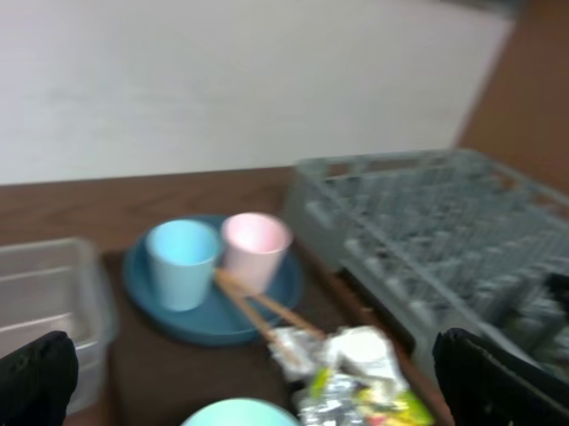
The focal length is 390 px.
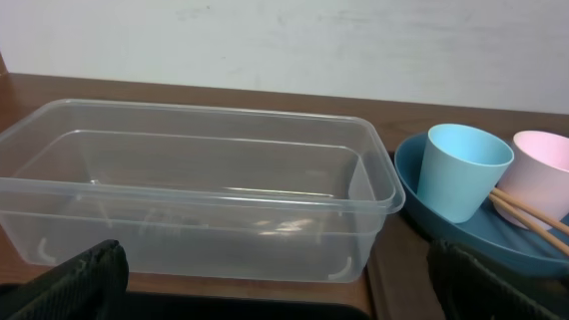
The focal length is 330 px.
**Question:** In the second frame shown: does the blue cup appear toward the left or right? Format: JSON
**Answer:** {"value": "right"}

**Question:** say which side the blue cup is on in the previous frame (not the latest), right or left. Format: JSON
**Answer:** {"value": "left"}

